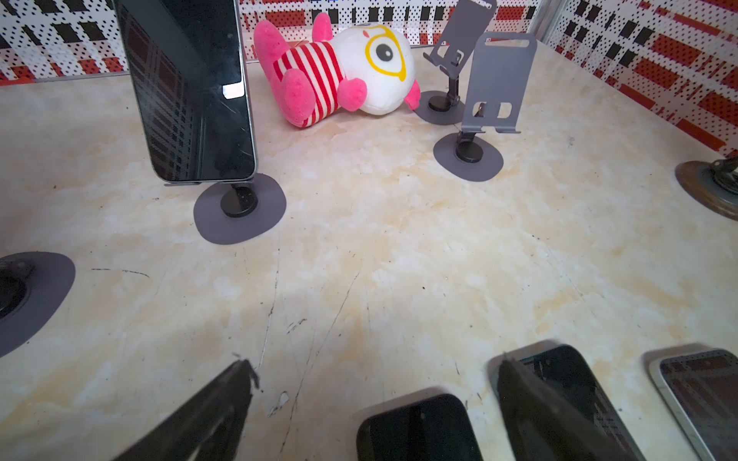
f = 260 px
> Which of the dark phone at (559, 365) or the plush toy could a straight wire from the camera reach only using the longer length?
the plush toy
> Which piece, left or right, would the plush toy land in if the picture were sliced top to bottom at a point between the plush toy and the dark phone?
left
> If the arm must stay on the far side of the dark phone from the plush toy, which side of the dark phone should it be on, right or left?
right
